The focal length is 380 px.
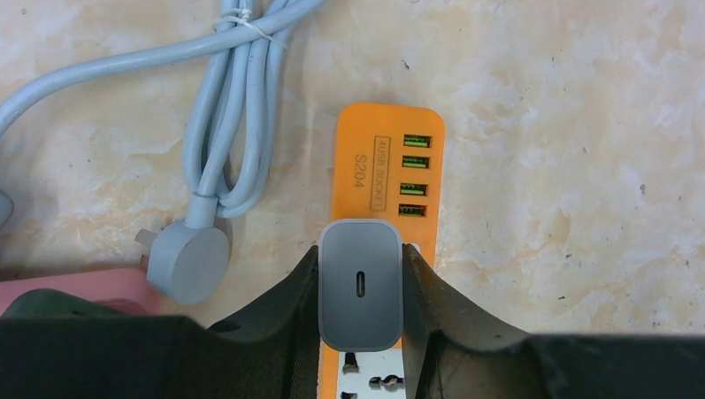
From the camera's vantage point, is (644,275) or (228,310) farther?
(644,275)

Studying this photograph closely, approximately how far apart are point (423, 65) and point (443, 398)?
0.17 metres

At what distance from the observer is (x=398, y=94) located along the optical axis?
200mm

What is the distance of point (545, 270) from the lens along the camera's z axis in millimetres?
214

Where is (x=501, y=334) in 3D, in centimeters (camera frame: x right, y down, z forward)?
(2.5, 2.3, 6.4)

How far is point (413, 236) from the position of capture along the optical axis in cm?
17.4

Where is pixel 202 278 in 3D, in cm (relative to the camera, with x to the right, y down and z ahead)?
(-6.8, 3.6, 17.5)

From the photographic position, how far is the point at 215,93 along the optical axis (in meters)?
0.17

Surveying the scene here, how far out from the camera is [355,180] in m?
0.17

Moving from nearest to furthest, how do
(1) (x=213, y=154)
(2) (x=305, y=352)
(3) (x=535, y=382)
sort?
(3) (x=535, y=382) < (2) (x=305, y=352) < (1) (x=213, y=154)

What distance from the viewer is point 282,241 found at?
199 millimetres

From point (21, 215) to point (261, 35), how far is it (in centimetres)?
14.4

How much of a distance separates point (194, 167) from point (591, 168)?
21.2cm

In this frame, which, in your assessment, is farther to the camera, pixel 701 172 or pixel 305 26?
pixel 701 172

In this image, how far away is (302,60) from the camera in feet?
0.64

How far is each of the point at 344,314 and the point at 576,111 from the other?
0.585 feet

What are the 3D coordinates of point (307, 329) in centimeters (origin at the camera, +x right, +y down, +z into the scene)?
(-1.1, 3.3, 9.7)

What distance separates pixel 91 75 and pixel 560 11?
0.763 feet

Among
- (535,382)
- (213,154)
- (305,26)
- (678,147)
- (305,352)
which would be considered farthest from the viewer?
(678,147)

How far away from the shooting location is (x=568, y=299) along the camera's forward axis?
21.6 cm

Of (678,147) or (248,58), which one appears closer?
(248,58)

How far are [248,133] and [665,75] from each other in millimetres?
235

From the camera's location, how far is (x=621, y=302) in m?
0.22
